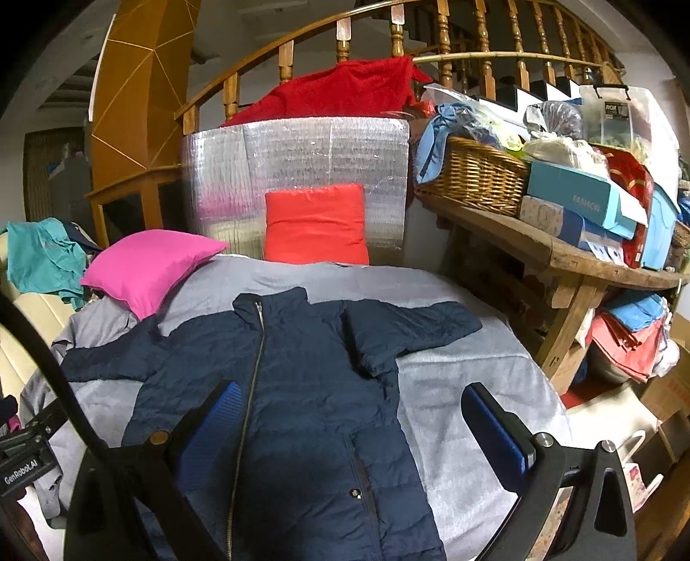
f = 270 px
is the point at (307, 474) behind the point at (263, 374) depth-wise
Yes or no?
no

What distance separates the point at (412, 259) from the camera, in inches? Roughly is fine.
48 inches

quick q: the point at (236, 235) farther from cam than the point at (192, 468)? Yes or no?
yes

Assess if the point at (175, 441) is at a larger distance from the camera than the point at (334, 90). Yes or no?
no

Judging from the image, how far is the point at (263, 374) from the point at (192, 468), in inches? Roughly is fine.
15 inches

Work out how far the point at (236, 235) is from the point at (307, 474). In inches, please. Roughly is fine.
43 inches

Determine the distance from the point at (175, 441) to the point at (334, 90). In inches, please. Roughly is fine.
47 inches

